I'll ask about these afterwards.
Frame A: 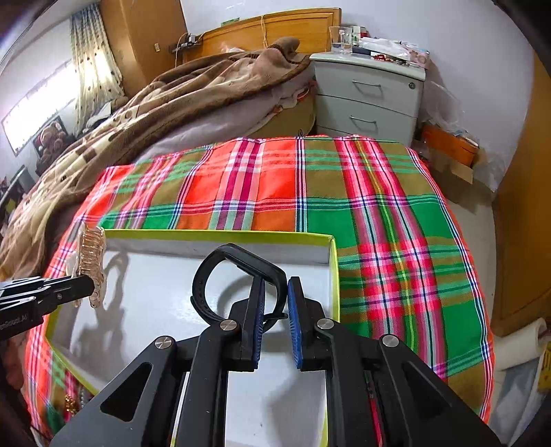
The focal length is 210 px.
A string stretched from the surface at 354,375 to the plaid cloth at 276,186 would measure 19.4 centimeters.
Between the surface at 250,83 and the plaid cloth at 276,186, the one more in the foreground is the plaid cloth at 276,186.
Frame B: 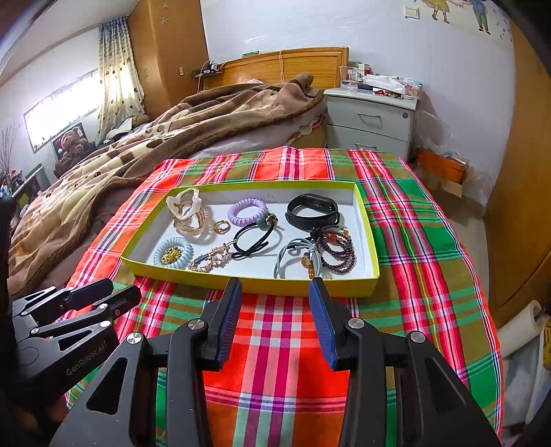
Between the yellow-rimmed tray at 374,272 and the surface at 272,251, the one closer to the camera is the yellow-rimmed tray at 374,272.
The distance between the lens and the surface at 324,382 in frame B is 13.0 centimeters.
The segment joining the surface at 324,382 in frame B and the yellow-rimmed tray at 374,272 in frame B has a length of 10.2 centimeters.
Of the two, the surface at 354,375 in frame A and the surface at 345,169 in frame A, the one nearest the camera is the surface at 354,375 in frame A.
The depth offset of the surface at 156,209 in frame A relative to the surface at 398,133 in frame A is -36.6 centimeters.
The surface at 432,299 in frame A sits 12.6 centimeters from the camera.
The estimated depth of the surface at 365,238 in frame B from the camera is 21.0 centimeters.
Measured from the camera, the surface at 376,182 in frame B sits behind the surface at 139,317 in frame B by 12.7 centimeters.
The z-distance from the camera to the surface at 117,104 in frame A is 145.2 centimeters.
